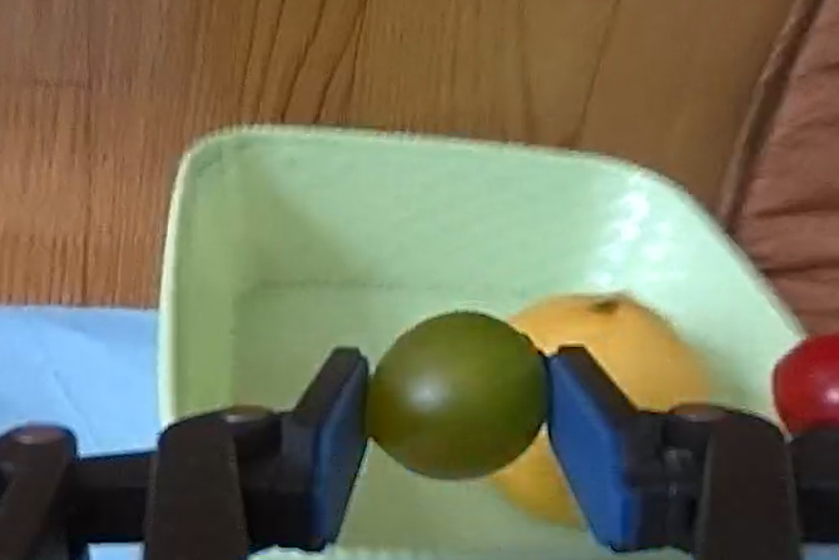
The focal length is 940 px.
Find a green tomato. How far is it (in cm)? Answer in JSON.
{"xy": [458, 391], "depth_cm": 14.1}
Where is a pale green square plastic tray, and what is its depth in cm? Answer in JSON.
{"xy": [306, 239], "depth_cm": 29.4}
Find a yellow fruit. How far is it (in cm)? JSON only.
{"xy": [625, 335], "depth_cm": 22.3}
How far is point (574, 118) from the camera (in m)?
0.34
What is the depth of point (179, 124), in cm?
30.1
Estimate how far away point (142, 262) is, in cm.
29.4
